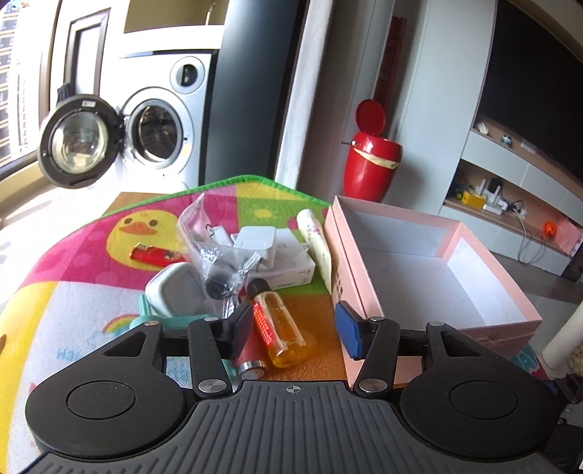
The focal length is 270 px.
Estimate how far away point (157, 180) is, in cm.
131.2
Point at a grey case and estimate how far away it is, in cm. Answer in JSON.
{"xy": [175, 294], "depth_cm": 18.9}
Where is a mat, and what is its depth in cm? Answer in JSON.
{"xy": [73, 310], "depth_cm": 17.4}
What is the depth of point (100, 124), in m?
1.06
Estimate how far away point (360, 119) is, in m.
1.23
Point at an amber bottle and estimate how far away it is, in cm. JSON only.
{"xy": [279, 330], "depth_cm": 18.9}
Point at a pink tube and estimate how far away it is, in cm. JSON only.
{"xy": [250, 359], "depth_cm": 17.1}
